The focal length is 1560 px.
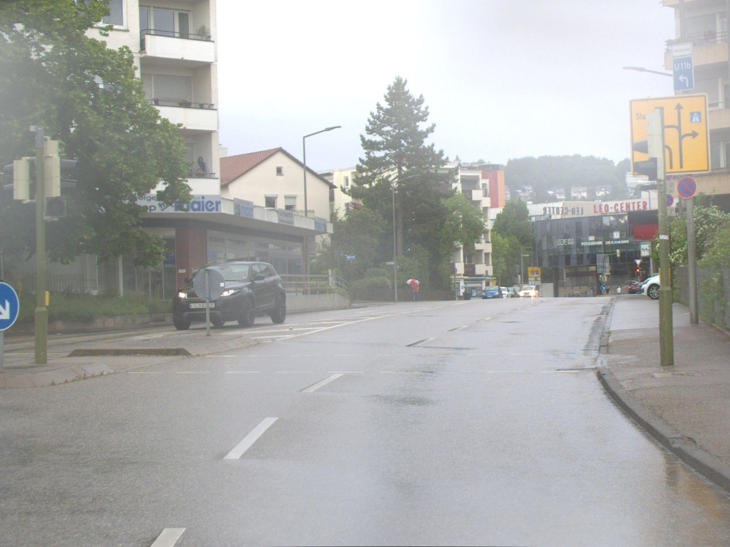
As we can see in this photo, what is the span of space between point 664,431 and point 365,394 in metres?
5.46

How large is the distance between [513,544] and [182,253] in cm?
5197

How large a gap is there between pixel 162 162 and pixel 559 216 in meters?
18.3

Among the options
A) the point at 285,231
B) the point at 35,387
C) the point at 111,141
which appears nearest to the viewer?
the point at 35,387

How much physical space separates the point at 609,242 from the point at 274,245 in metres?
39.1

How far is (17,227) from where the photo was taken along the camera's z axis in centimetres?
4414

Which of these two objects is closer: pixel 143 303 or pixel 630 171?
pixel 630 171

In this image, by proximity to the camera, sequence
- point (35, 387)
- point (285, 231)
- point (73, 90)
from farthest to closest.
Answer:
point (285, 231) → point (73, 90) → point (35, 387)

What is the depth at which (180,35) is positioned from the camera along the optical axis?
66742 mm

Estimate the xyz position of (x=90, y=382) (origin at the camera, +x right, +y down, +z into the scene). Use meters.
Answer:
(-3.44, 1.36, 19.62)

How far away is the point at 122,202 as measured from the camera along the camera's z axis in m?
46.5

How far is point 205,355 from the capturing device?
25.1 metres

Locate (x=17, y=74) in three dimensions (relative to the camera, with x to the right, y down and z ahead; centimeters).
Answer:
(-997, -568, 4495)

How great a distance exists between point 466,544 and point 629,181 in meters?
22.2

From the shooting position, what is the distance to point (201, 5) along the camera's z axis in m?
64.7

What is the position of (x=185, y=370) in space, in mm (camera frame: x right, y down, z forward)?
(-2507, 1345, 21884)

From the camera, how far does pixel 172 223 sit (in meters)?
56.1

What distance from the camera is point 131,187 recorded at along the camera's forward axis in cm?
4619

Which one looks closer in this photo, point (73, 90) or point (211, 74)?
point (73, 90)

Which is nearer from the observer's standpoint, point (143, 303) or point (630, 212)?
point (630, 212)

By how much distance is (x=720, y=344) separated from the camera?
23.7 metres

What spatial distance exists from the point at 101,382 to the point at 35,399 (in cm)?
235

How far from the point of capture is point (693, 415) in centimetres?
1354
